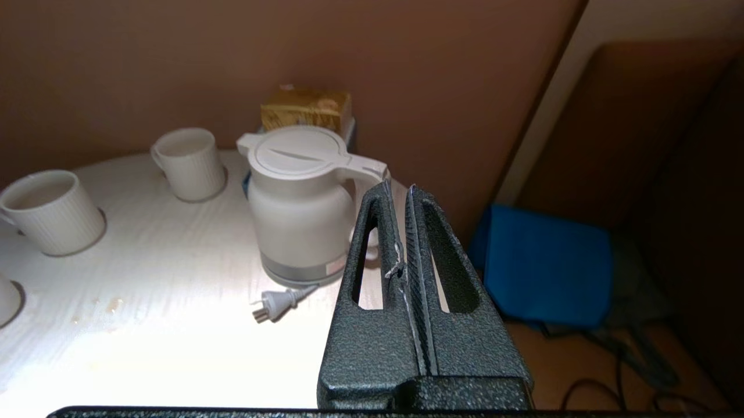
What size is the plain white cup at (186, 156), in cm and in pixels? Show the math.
Physical span ≈ 12.9 cm
Edges: (178, 129), (199, 201)
Span in pixels = √((199 - 178)² + (201 - 129)²) = 75 px
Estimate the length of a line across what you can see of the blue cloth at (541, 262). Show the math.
Physical span ≈ 23.9 cm
Edges: (529, 321), (552, 217)
Span in pixels = √((552 - 529)² + (321 - 217)²) = 107 px
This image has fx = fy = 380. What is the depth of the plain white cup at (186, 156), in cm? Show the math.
Distance from the camera = focal length · physical span / span in pixels = 380 · 12.9 / 75 = 65.4 cm
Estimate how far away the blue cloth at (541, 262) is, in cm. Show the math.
Distance from the camera = focal length · physical span / span in pixels = 380 · 23.9 / 107 = 84.9 cm
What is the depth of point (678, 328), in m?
0.75
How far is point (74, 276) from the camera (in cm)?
53.3
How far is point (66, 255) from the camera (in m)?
0.55
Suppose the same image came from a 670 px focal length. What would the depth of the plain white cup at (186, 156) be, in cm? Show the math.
Distance from the camera = focal length · physical span / span in pixels = 670 · 12.9 / 75 = 115.2 cm
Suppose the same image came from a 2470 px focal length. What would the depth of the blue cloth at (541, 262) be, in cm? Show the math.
Distance from the camera = focal length · physical span / span in pixels = 2470 · 23.9 / 107 = 551.7 cm
